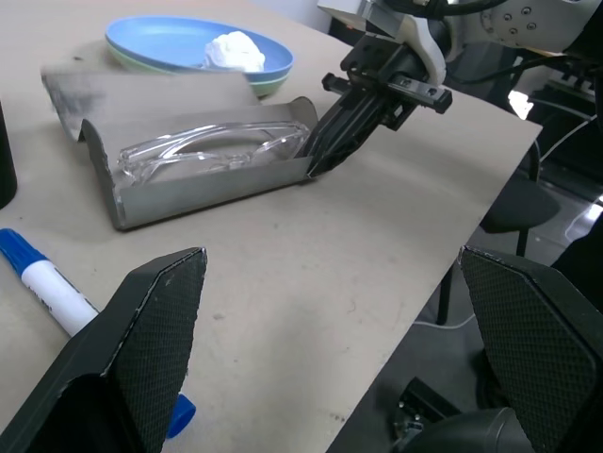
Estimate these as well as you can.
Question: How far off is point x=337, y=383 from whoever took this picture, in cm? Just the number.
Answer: 13.9

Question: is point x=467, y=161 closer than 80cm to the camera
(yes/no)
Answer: yes

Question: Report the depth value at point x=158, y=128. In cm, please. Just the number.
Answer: 21.4

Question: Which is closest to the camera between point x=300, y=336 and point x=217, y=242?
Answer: point x=300, y=336

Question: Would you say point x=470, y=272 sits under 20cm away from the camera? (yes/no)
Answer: yes

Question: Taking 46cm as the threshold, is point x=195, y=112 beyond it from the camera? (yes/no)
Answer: no

